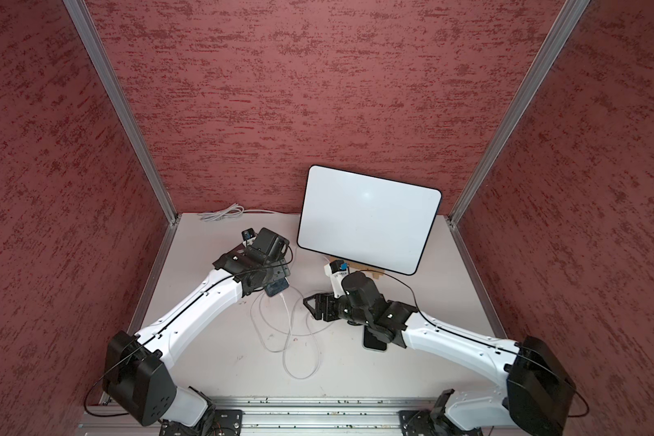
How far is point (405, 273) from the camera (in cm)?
99.6
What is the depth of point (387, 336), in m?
0.586
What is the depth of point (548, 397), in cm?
42.2
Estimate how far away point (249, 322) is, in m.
0.938
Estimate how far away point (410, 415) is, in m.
0.761
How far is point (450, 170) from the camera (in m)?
1.104
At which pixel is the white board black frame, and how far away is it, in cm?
(374, 221), 91.8 cm
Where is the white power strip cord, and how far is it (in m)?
(235, 209), 1.220 m
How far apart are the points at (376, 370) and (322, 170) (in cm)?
62.8
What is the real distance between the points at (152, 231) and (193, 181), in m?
0.246
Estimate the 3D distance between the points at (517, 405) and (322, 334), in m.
0.540
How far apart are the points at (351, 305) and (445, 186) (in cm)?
76.8
